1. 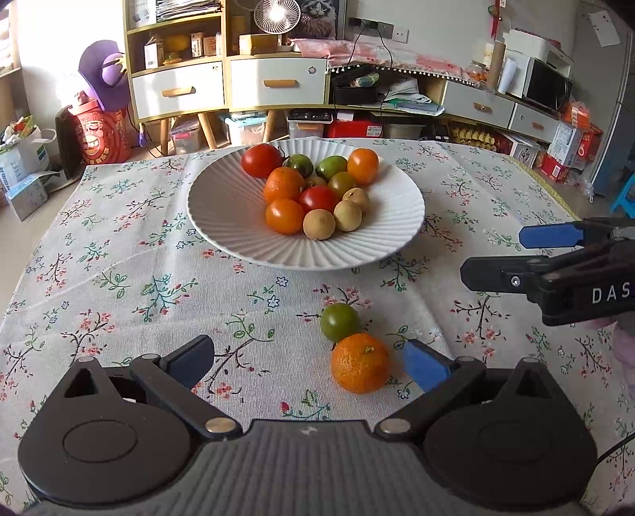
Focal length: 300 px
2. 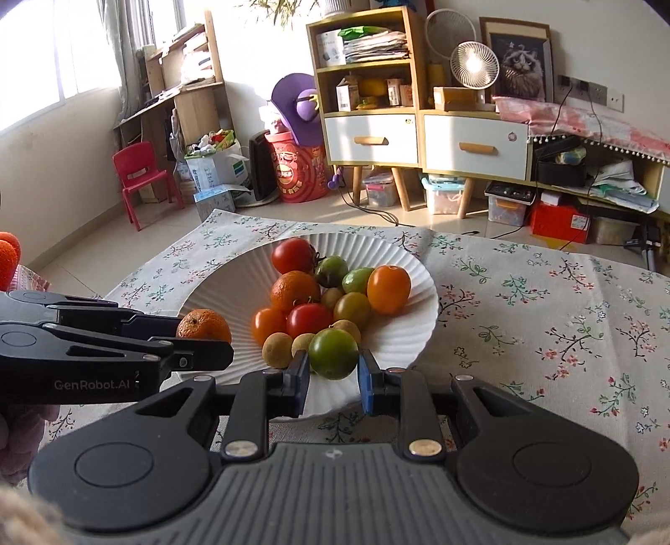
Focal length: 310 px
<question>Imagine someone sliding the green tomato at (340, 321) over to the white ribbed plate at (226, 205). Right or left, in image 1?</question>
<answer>Left.</answer>
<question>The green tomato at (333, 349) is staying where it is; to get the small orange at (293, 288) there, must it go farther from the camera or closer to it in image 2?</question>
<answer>Closer.</answer>
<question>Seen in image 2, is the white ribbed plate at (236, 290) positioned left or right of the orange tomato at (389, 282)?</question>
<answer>Left.</answer>
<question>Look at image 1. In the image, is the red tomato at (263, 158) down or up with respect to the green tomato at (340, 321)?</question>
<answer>Up.</answer>
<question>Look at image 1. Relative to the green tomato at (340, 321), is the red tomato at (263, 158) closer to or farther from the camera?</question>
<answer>Farther.</answer>
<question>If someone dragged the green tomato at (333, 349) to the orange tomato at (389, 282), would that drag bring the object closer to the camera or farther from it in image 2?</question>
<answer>Farther.</answer>
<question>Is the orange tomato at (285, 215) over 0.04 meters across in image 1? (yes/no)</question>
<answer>No.</answer>
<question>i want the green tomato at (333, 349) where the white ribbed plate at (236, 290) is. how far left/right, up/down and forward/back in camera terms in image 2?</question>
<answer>0.071 meters left, then 0.020 meters up, then 0.103 meters forward.</answer>
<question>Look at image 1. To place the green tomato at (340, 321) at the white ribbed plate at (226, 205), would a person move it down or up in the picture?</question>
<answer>Up.</answer>
